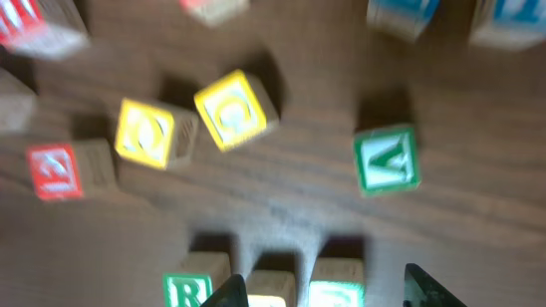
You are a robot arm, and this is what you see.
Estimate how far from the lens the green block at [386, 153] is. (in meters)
Around 0.160m
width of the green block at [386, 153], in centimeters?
Around 3.0cm
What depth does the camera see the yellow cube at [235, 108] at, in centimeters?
Around 16.4cm
